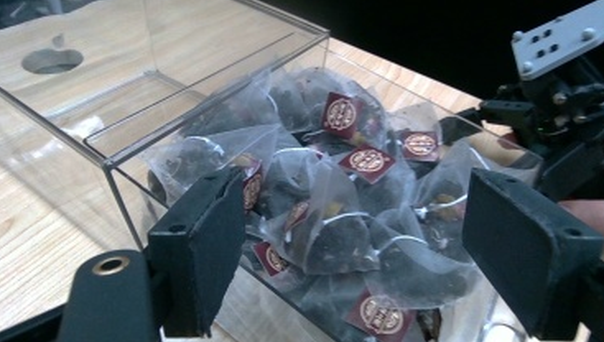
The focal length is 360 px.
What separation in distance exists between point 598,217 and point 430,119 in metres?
0.135

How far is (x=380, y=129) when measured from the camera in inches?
7.54

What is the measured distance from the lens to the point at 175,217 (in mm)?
75

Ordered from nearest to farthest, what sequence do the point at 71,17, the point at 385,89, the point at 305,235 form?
the point at 305,235 → the point at 385,89 → the point at 71,17

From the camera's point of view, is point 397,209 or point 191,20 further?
point 191,20

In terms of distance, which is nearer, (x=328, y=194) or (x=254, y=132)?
(x=328, y=194)

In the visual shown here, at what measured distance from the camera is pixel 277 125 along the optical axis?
0.521ft

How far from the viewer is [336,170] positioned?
0.444 ft

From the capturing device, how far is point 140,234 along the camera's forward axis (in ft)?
0.544

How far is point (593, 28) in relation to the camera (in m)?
0.196

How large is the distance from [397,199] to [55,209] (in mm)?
227

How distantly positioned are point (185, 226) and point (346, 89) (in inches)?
5.38

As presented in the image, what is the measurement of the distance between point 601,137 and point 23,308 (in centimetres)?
35.0

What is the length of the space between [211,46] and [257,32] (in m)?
0.058

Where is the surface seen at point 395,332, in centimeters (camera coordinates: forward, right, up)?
(12.0, 3.2, -5.6)

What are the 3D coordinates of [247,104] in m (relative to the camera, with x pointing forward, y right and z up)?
(0.175, -0.026, 0.032)

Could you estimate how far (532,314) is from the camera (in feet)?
0.238

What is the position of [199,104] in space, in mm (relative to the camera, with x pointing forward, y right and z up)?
(171, -48, 31)

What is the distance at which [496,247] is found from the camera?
0.086 metres

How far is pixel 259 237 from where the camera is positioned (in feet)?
0.484

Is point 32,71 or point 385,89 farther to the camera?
point 32,71

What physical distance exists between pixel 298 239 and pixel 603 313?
89 millimetres

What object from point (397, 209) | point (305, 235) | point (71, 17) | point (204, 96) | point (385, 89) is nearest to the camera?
point (305, 235)
